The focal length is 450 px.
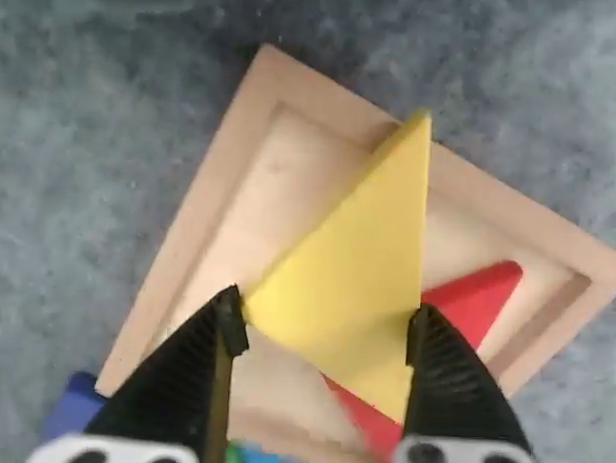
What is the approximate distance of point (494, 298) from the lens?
0.137 m

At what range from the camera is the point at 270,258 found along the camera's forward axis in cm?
13.6

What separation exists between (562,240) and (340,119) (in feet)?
0.251

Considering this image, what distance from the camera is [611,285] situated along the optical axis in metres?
0.140

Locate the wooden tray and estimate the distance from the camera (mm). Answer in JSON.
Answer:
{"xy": [235, 130], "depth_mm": 112}

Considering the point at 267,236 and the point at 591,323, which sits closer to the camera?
the point at 267,236

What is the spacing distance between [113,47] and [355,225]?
7.3 centimetres

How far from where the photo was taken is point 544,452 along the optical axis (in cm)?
19.7

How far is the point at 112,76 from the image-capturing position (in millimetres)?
112

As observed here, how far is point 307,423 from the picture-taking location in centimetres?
17.2

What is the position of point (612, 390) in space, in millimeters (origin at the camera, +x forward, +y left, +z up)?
(181, -122, -63)

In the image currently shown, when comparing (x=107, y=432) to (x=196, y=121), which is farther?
(x=196, y=121)

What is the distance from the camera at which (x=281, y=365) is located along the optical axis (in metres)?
0.160

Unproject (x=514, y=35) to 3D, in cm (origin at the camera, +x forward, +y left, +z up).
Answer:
(11.5, -5.3, 5.0)

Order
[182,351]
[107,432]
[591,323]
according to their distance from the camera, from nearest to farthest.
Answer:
[107,432], [182,351], [591,323]

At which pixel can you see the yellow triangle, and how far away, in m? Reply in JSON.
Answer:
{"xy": [360, 241], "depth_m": 0.109}

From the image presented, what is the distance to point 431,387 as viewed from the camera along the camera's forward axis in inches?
3.54

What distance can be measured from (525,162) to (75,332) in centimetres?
15.2
